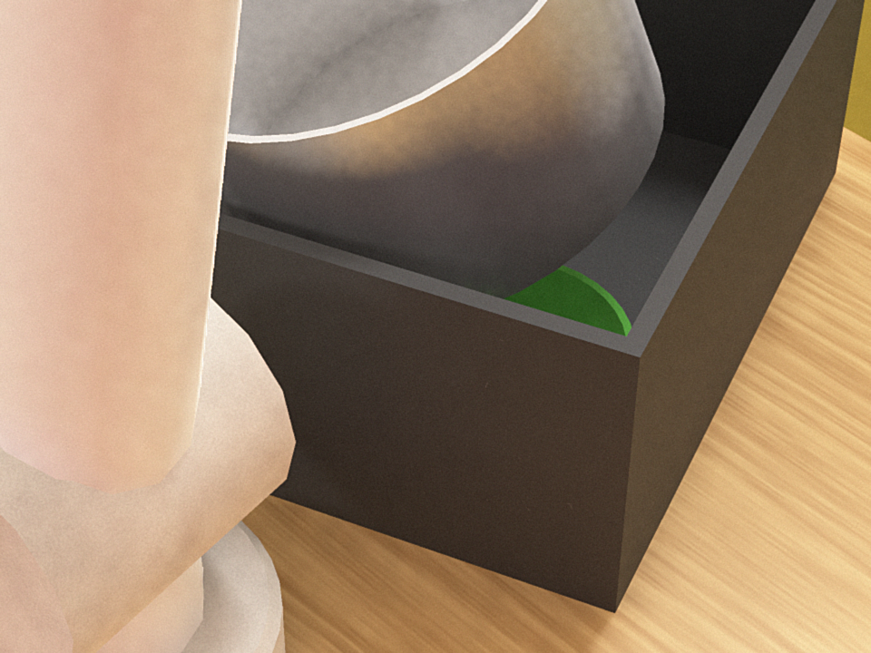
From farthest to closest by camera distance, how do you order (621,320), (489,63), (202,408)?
1. (621,320)
2. (489,63)
3. (202,408)

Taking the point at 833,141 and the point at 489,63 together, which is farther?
the point at 833,141

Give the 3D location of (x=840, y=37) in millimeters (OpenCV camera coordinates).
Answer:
(153, -109, 834)

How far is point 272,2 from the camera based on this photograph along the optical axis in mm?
831

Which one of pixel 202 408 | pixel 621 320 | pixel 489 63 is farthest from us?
pixel 621 320

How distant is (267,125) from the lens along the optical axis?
2.771 feet

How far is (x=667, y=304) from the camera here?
682 mm

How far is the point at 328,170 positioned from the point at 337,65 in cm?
16.7

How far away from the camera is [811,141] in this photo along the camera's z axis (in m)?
0.840

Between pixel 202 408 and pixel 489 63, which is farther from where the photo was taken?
pixel 489 63

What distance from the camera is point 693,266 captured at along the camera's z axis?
70.0 cm

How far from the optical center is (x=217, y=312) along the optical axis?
2.137 feet

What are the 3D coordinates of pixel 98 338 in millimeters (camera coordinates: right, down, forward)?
(-86, 3, 564)

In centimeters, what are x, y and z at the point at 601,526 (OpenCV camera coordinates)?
(5.4, 6.5, 72.1)

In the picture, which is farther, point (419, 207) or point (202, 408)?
point (419, 207)

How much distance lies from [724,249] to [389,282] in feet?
0.403

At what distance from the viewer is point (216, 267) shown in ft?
2.359

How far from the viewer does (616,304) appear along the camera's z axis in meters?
0.812

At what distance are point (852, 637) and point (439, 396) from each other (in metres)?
0.163

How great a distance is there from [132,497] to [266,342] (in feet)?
0.407

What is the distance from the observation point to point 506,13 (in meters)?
0.841

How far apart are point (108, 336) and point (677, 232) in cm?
37.3

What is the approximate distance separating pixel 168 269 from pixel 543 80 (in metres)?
0.189
